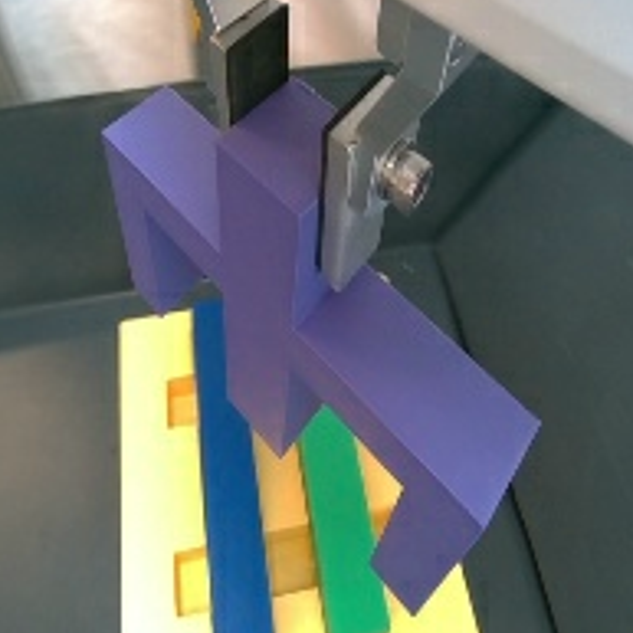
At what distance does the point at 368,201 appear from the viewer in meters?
0.12

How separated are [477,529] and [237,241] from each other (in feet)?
0.28

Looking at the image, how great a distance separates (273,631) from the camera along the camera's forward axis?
0.30m

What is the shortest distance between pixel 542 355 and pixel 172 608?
12.77 inches

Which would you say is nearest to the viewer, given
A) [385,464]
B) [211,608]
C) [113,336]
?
[385,464]

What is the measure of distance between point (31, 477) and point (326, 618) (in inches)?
10.41

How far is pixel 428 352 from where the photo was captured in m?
0.15

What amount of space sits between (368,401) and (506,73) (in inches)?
15.38

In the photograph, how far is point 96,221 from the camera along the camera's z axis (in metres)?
0.44

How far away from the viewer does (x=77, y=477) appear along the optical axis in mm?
411

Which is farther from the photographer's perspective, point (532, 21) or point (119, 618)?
point (119, 618)

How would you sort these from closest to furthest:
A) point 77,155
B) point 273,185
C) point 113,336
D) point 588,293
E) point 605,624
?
1. point 273,185
2. point 605,624
3. point 77,155
4. point 588,293
5. point 113,336

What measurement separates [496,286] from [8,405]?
44.7 cm

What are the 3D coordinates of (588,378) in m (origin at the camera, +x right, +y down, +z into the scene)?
(0.208, 0.036, 0.411)

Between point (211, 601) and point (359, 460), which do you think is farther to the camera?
point (359, 460)

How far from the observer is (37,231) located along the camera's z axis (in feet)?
1.40

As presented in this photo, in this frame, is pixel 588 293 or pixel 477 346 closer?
pixel 588 293

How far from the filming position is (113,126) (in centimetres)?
18.3

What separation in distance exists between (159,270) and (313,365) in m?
0.09

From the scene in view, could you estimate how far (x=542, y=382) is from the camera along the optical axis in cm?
43.4

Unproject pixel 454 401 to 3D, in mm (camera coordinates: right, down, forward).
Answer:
(38, 18, 145)

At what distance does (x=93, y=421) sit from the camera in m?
0.43

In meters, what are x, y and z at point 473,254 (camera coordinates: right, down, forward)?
(0.149, -0.045, 0.503)
